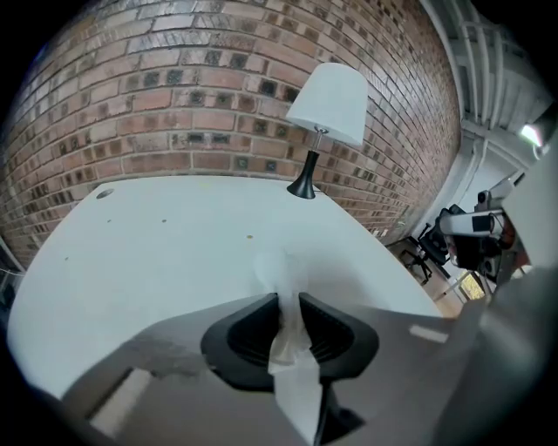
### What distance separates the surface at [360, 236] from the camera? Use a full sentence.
The picture puts the surface at [360, 236] at a depth of 29.8 centimetres.

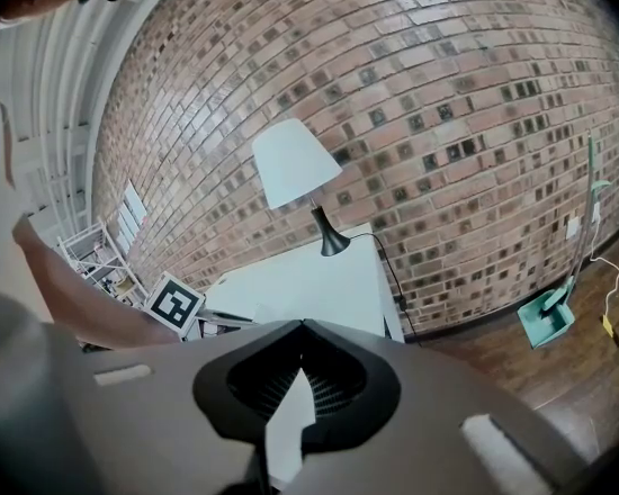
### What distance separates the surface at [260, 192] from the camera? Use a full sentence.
The picture puts the surface at [260, 192] at a depth of 60.1 centimetres.

